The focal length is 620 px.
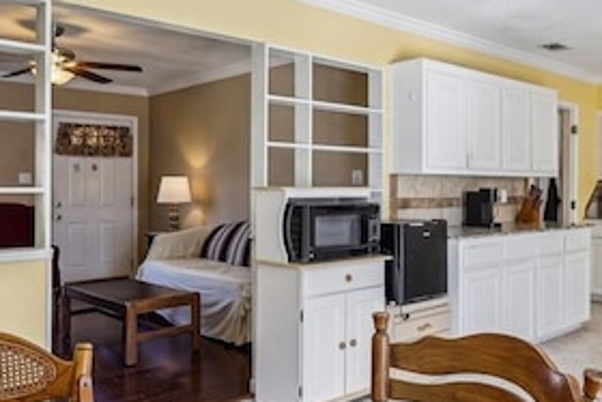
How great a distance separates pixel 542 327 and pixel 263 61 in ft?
9.78

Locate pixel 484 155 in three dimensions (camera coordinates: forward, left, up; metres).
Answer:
(4.63, -1.42, 0.35)

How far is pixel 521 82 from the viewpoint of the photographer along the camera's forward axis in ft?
16.5

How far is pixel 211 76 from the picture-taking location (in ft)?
22.8

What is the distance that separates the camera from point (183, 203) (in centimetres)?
732

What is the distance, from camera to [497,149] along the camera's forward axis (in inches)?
187

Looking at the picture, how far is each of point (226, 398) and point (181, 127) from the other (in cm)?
438

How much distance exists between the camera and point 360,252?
363cm

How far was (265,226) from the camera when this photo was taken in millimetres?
3591

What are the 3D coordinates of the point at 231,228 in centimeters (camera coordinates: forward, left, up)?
(585, 60, -25)

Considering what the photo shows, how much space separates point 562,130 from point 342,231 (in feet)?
12.3

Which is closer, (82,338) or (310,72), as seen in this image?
(310,72)

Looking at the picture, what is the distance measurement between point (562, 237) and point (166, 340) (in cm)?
332

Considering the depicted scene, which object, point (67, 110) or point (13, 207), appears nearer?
point (13, 207)

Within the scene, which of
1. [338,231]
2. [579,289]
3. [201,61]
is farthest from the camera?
[201,61]

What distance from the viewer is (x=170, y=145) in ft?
25.4

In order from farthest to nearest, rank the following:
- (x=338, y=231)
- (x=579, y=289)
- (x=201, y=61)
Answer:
(x=201, y=61)
(x=579, y=289)
(x=338, y=231)

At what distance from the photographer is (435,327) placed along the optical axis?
4.01 metres

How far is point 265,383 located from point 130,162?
5076 mm

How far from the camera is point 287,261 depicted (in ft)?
11.3

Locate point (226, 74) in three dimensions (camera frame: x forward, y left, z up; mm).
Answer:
(6713, 746, 1352)

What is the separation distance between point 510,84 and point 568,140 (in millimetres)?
1780

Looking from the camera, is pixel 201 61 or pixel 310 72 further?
pixel 201 61
